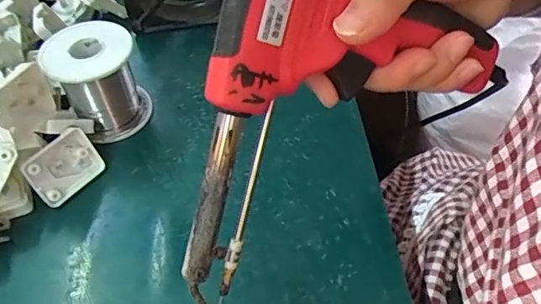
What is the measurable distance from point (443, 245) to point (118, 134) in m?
0.26

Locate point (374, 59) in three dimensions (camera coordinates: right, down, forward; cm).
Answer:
(5.2, -4.7, 25.5)

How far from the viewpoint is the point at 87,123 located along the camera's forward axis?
37.0 centimetres

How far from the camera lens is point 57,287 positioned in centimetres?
31.4

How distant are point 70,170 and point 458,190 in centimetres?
30.4

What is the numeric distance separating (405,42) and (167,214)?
192 millimetres

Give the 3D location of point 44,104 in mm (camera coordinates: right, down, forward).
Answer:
(-158, -33, 355)

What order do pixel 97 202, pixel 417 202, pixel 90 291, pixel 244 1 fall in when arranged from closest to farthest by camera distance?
pixel 244 1 → pixel 90 291 → pixel 97 202 → pixel 417 202

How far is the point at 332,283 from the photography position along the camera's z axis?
30.9 cm

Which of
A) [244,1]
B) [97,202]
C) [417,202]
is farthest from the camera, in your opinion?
[417,202]

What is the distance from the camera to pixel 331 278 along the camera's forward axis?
1.020ft

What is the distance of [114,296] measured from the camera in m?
0.31

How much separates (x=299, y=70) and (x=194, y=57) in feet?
0.77

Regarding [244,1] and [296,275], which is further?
[296,275]

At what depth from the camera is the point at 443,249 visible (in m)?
0.37

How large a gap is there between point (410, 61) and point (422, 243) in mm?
182

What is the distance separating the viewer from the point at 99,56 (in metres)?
0.35

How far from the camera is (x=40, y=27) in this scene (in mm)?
414

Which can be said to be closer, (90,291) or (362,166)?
(90,291)

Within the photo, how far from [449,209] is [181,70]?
25.1cm

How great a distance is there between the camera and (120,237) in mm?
336

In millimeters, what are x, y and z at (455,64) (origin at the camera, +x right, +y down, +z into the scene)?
(93, -44, 256)
